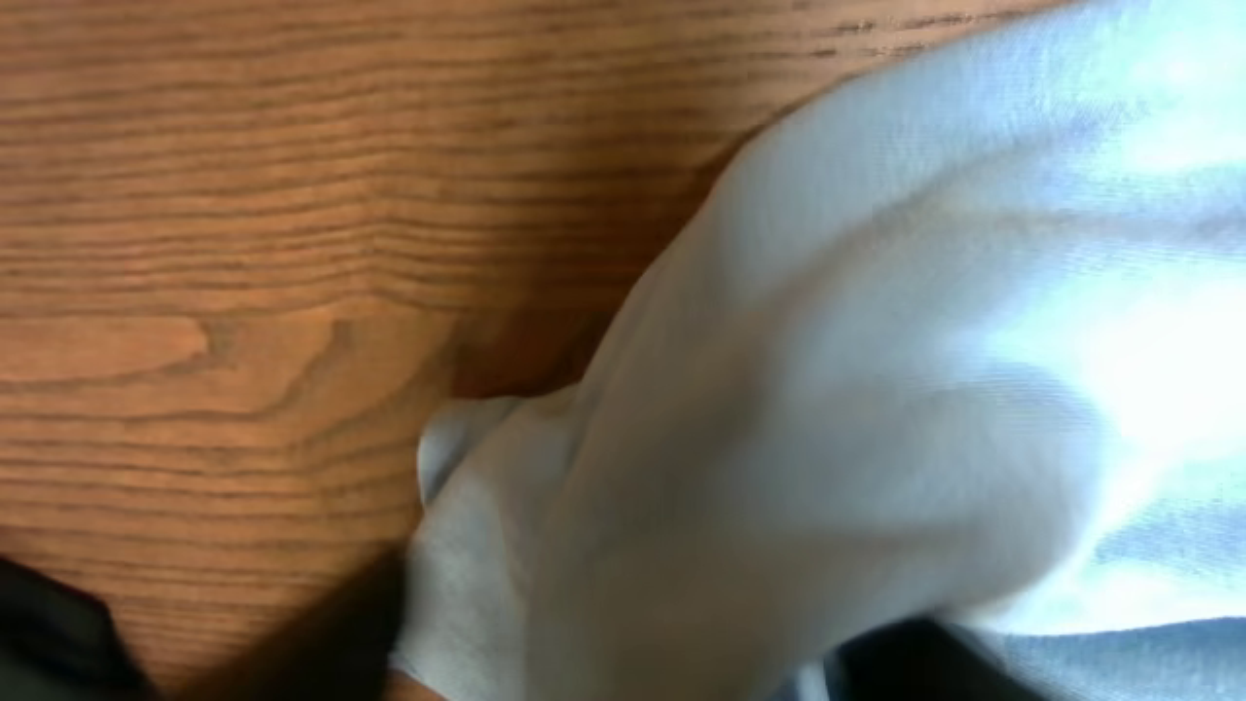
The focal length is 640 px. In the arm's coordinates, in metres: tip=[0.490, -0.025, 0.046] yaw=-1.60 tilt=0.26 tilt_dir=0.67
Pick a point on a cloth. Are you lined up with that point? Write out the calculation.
Cloth: pixel (898, 421)
Going straight down, the gripper lands at: (658, 446)
Error right in the image ≈ 0.040 m
Error up in the image ≈ 0.022 m
Image right, in the arm's axes = (cos(yaw), sin(yaw)) = (cos(-1.60), sin(-1.60)) = (-0.029, -1.000)
Image up, in the arm's axes = (-sin(yaw), cos(yaw)) = (1.000, -0.029)
Move = error right × image right + error up × image up = 0.040 × (-0.029, -1.000) + 0.022 × (1.000, -0.029) = (0.021, -0.041) m
New position = tip + move = (0.490, -0.025) + (0.021, -0.041) = (0.511, -0.066) m
Length of the move = √(0.021² + (-0.041)²) = 0.046 m
Lined up (within 0.02 m)? 0.046 ≥ 0.02, so no
